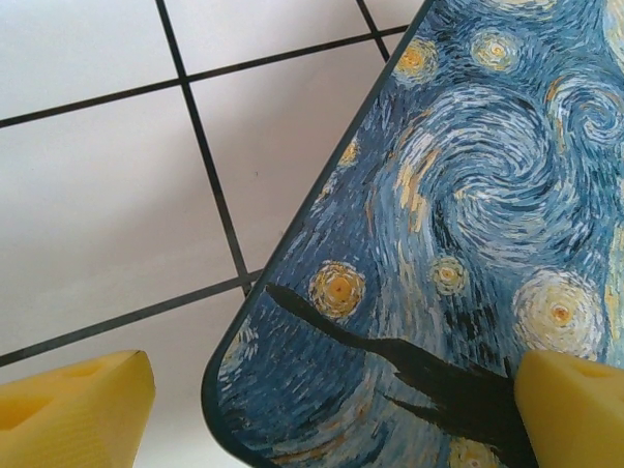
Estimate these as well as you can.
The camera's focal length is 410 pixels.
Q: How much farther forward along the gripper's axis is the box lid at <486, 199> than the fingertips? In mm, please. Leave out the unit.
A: 26
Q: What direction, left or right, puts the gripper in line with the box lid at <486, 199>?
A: right
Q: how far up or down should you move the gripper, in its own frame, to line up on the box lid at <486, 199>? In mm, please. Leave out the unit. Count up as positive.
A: 32
